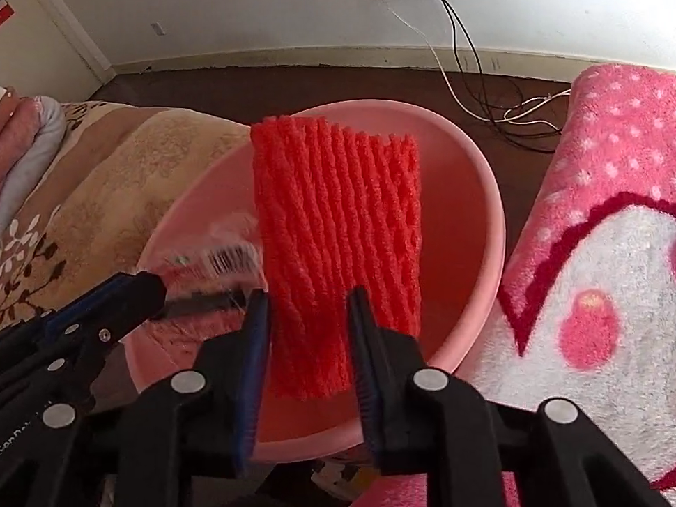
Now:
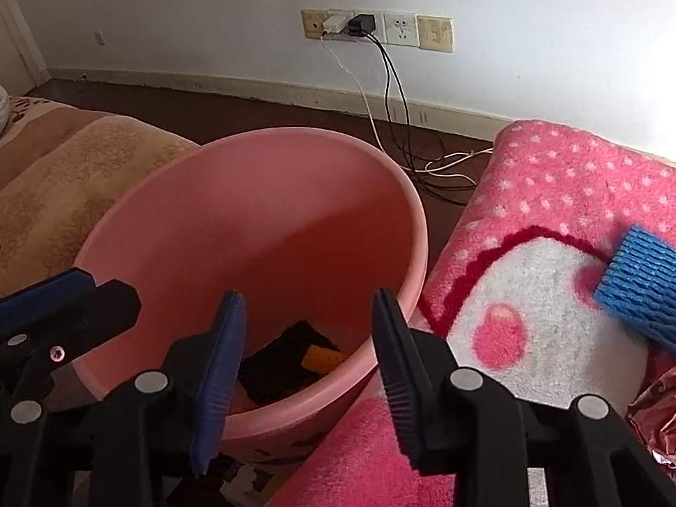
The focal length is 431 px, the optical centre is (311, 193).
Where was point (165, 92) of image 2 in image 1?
[232, 71]
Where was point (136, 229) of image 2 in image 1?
[197, 229]
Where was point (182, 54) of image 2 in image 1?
[242, 31]
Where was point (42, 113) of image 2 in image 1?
[99, 117]
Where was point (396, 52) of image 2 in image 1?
[457, 0]
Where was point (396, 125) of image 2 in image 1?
[469, 75]
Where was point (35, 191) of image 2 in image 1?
[95, 200]
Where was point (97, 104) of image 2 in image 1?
[166, 93]
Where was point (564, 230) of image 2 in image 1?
[656, 194]
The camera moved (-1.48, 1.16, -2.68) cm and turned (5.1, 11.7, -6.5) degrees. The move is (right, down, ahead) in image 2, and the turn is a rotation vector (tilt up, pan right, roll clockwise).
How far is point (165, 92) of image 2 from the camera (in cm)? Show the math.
Same point in image 1: (232, 71)
Lens distortion: too large to triangulate
Depth ~ 176.3 cm
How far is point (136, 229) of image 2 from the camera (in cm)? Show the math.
Same point in image 1: (197, 229)
Lens distortion: too large to triangulate
Depth ~ 30.3 cm
